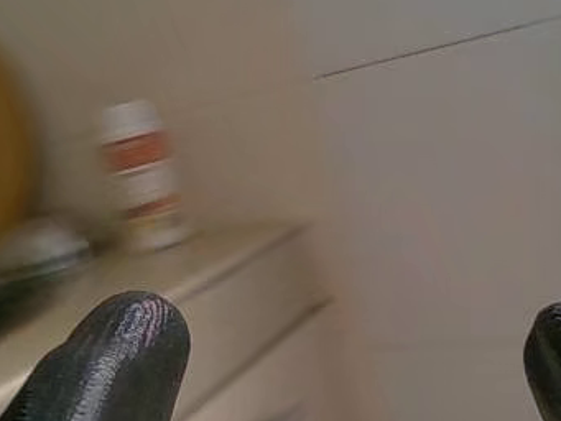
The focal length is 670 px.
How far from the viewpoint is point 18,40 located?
0.792m

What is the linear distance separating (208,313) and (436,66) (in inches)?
10.61

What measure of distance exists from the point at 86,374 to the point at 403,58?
522mm

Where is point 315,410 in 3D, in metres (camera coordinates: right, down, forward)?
(0.032, 0.186, 0.610)

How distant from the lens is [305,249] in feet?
2.054

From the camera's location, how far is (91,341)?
0.082m

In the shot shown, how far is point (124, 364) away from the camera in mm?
80

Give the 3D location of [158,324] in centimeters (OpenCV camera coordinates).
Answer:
(-1.7, 1.6, 9.4)

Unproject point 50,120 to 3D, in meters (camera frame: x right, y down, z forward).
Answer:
(-0.264, -0.102, 0.789)

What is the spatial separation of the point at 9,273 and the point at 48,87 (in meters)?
0.220

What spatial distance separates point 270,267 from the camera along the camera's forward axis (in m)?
0.573

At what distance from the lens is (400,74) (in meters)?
0.564

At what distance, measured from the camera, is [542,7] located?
492 mm

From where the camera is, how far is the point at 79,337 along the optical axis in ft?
0.274

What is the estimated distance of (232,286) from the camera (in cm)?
52.7
